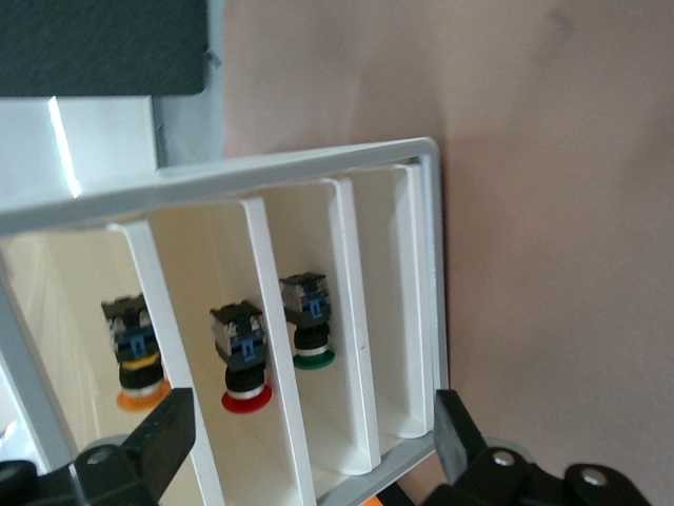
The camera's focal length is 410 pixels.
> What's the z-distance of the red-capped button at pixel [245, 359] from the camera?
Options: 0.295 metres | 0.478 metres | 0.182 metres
0.295 metres
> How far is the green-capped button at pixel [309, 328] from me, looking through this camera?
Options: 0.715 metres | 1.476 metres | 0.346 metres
0.346 metres
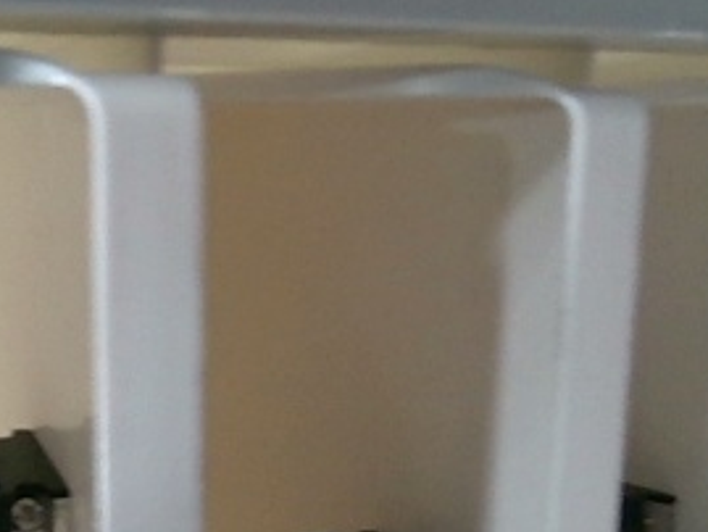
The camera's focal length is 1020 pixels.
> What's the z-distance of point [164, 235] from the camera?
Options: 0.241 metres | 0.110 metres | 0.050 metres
0.110 metres
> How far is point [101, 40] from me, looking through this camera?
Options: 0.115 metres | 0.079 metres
0.115 metres
